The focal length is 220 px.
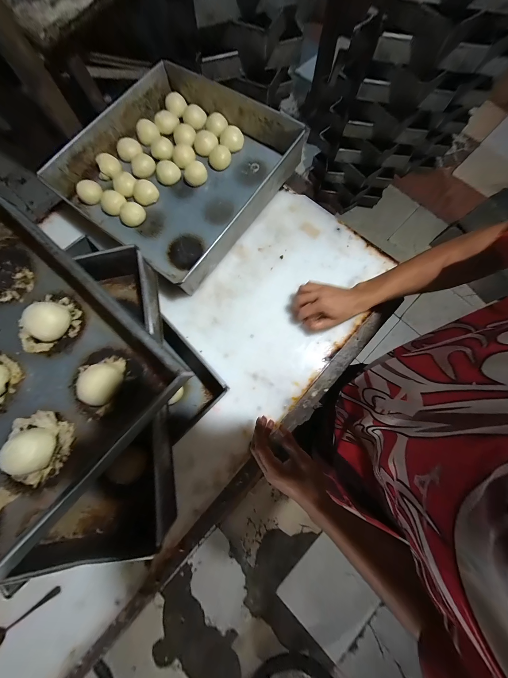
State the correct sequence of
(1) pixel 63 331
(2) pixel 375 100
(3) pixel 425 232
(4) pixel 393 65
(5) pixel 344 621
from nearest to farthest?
1. (1) pixel 63 331
2. (4) pixel 393 65
3. (2) pixel 375 100
4. (5) pixel 344 621
5. (3) pixel 425 232

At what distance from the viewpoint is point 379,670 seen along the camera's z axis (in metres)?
1.02

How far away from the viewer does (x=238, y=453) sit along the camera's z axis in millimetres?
415

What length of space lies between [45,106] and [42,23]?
0.23 m

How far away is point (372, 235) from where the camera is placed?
1.55 m

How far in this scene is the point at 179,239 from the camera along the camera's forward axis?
1.634 feet

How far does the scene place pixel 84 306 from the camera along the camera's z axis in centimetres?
32.2

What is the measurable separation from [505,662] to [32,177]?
2.76 m

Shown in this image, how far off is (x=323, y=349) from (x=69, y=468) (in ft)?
1.40

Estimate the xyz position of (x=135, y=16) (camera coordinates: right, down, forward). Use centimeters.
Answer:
(-42.4, -115.7, 80.5)

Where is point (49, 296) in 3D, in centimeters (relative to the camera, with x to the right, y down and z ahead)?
(-29.9, -6.3, 32.8)

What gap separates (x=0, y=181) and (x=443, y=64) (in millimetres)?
2652

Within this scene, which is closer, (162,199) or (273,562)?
(162,199)

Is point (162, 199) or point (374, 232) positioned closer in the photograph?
point (162, 199)

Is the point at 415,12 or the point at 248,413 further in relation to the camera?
the point at 415,12

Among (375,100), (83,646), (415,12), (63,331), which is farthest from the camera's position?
(375,100)

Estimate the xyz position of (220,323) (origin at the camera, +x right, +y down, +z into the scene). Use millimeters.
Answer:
(-69, -33, 463)

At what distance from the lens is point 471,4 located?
716 millimetres

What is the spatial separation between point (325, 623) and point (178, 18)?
259.2 cm

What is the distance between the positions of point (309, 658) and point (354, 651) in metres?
0.22

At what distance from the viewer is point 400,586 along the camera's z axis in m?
0.28

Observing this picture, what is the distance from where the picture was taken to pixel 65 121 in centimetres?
92.9

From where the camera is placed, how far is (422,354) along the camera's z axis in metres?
0.29
